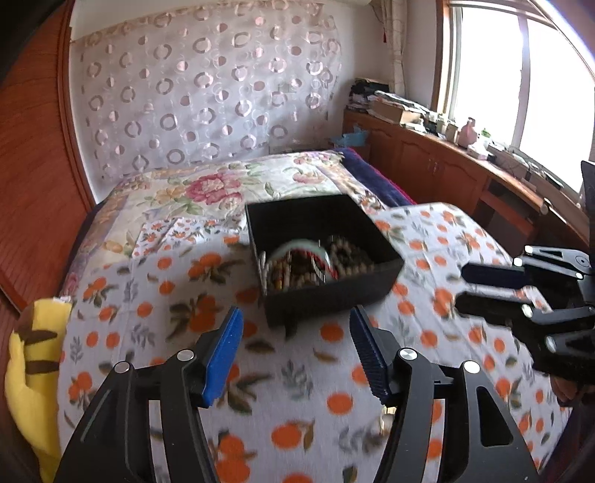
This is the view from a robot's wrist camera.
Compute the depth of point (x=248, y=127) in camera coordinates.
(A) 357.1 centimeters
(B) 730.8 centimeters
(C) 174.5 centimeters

C

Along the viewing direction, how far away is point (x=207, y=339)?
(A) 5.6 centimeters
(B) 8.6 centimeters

B

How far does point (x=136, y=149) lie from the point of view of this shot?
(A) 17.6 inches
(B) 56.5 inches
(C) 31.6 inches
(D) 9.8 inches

B

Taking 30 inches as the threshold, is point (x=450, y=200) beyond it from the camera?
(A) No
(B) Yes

B

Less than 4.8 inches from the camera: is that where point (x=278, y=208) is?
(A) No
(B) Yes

A

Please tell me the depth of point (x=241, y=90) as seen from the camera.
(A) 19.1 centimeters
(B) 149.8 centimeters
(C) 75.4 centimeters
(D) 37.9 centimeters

B

